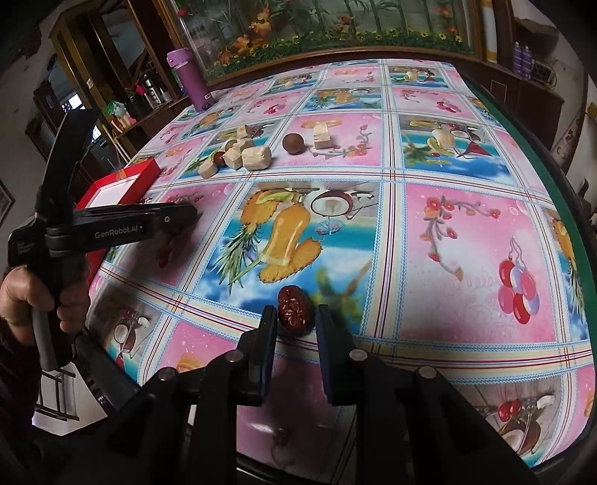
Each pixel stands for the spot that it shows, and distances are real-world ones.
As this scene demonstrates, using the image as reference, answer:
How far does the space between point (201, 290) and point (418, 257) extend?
0.151m

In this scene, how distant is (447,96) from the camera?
258 mm

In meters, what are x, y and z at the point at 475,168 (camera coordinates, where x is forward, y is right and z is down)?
(0.158, 0.171, -0.079)

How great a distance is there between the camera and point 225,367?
0.070 metres

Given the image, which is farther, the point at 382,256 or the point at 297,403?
the point at 382,256

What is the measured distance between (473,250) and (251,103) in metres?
0.471

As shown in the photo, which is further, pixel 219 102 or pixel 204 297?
pixel 219 102

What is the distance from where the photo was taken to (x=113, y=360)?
0.137 metres

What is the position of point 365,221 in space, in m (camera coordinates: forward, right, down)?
(0.156, 0.049, -0.021)

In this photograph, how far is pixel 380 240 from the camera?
144 mm

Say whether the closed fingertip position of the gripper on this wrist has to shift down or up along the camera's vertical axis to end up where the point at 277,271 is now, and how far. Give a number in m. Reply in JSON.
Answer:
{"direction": "up", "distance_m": 0.023}

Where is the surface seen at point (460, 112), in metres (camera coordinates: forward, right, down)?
(0.223, 0.239, -0.204)

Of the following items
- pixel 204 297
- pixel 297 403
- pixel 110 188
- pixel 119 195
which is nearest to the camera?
pixel 297 403

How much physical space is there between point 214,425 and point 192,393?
0.023 meters

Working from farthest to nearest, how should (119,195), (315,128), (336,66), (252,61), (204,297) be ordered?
1. (252,61)
2. (336,66)
3. (119,195)
4. (315,128)
5. (204,297)

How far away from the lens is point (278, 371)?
11.0 cm

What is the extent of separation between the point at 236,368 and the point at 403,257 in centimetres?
11.4

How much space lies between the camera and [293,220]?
17.5 cm

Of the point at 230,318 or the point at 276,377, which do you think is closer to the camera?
the point at 276,377

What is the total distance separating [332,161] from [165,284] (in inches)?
7.44

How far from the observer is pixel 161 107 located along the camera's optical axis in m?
1.230

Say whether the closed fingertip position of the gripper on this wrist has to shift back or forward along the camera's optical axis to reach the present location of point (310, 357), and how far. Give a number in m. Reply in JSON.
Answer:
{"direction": "back", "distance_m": 0.019}

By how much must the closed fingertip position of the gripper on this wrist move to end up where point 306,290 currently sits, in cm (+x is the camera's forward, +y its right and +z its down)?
(0.9, 0.5, -1.3)

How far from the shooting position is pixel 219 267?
166 mm

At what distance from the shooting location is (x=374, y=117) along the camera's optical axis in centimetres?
24.3

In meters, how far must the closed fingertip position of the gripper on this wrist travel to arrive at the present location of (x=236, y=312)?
0.041

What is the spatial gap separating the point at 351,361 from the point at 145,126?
1.998 m
